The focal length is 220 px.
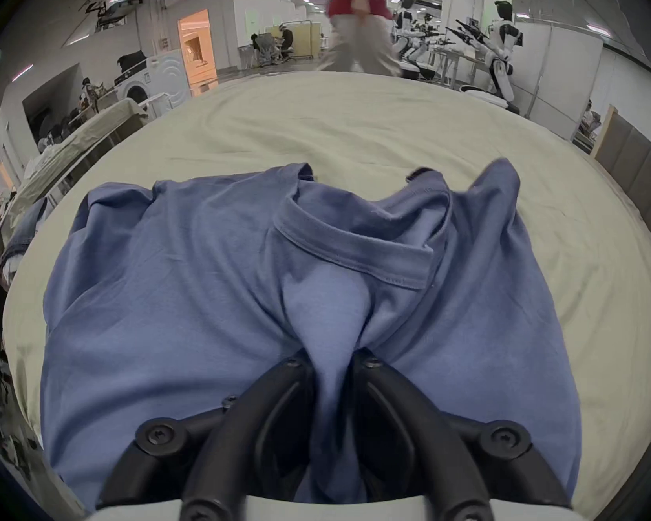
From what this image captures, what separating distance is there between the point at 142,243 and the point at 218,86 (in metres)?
0.827

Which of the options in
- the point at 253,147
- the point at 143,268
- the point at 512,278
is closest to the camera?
the point at 512,278

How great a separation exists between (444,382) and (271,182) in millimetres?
212

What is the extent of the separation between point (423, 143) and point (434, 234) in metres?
0.156

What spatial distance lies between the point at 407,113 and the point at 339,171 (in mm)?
248

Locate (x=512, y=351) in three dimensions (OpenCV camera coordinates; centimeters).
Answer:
(13.4, 6.7, 11.4)

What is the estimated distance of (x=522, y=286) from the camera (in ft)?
0.449

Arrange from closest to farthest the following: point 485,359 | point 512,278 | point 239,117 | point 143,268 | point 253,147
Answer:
point 485,359, point 512,278, point 143,268, point 253,147, point 239,117

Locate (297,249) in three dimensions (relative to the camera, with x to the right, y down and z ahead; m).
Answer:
(-0.020, -0.008, 0.158)

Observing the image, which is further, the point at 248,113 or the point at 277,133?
the point at 248,113

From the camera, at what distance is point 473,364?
0.117 m

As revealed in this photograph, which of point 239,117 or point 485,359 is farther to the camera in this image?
point 239,117

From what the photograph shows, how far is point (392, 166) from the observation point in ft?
0.642

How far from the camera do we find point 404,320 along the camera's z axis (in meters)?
0.134

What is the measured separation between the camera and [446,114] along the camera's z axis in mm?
337

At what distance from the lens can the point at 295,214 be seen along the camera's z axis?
0.511 ft

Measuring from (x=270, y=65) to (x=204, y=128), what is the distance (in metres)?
6.936

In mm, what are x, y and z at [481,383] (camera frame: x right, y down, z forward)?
(100, 82, 107)

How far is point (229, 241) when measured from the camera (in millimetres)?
175

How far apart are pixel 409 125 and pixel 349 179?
7.55 inches

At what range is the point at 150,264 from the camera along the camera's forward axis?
0.171 meters

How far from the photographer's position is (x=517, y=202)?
0.565ft

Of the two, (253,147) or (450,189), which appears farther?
(253,147)
